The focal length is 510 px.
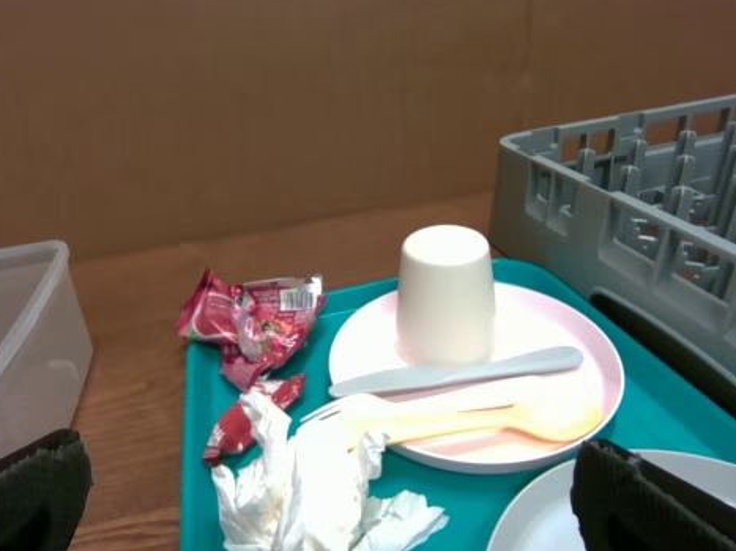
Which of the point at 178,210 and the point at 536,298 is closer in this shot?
the point at 536,298

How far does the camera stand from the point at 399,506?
8.87 inches

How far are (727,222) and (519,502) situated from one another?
1.310 feet

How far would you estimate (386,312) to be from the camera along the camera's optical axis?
401mm

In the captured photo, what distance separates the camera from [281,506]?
0.230 meters

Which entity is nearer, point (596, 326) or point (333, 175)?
point (596, 326)

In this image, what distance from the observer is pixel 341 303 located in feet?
1.411

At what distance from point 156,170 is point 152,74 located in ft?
0.326

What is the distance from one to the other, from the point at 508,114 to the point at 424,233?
1.104 ft

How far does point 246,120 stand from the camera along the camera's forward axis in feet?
1.794

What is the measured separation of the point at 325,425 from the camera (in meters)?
0.252

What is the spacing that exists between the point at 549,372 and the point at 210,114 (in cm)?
41.8

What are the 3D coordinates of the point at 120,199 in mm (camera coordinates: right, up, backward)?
(-276, 85, -550)

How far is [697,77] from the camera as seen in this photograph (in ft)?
2.148

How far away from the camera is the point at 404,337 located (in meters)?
0.357

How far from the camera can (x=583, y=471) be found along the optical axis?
0.096 meters

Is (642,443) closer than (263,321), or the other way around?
(642,443)

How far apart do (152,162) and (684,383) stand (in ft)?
1.691

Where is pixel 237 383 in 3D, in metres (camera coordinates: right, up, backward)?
(-0.091, -0.075, -0.349)

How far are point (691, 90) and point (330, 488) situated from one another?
683 millimetres

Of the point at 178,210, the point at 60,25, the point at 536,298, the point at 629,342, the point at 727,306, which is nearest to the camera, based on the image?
the point at 727,306

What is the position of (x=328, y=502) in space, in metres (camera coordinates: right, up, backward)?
(-0.018, -0.102, -0.227)

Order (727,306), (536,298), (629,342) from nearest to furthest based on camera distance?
(727,306) → (629,342) → (536,298)
